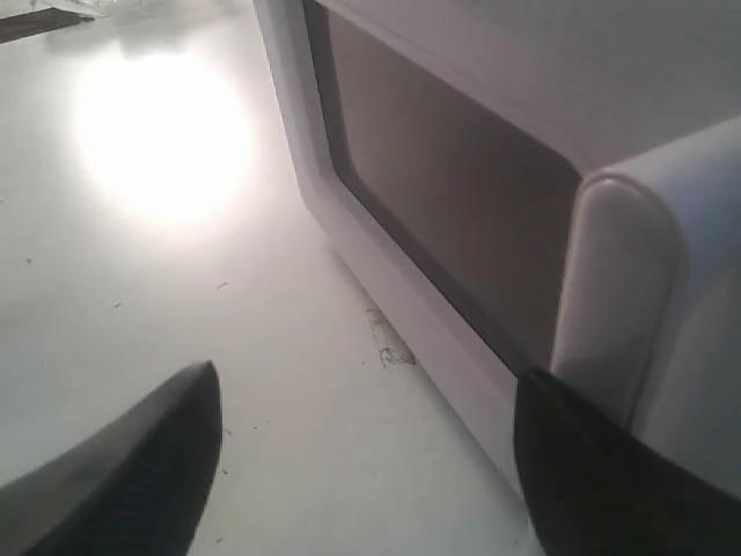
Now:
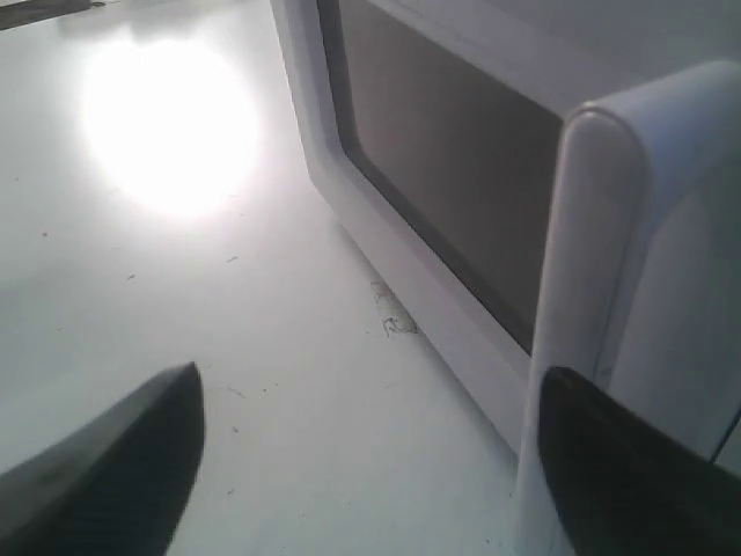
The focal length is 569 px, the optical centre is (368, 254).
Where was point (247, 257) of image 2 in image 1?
[238, 283]
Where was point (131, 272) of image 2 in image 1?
[117, 300]
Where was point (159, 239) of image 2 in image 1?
[147, 264]
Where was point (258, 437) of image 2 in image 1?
[249, 479]
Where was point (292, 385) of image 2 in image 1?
[284, 421]
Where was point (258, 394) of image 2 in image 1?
[249, 431]
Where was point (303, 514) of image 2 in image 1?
out of view
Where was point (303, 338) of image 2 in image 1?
[296, 370]
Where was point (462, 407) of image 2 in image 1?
[463, 444]
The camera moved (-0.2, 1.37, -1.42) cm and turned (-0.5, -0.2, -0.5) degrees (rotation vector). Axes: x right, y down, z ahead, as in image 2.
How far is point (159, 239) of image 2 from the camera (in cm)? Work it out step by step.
Match in image 1: (147, 264)
Lens distortion: small
With the camera's turn undone = (147, 264) rotated by (0.5, 0.2, 0.5) degrees = (149, 257)
Parallax in y = 257 - 239 = 18 px
Pixels from centre = 257 - 254 = 3 px
Depth = (focal length * move down - pixels from centre * move ahead) / parallax = (569 * 1.37 - 3 * (-1.42)) / 18 = (779.53 - (-4.26)) / 18 = 783.79 / 18 = 43.5 cm
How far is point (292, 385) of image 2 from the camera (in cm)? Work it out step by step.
Match in image 1: (284, 421)
Lens distortion: small
With the camera's turn undone = (284, 421) rotated by (0.5, 0.2, 0.5) degrees = (285, 415)
Parallax in y = 415 - 385 = 30 px
Pixels from centre = 415 - 254 = 161 px
Depth = (focal length * move down - pixels from centre * move ahead) / parallax = (569 * 1.37 - 161 * (-1.42)) / 30 = (779.53 - (-228.62)) / 30 = 1008.15 / 30 = 33.6 cm
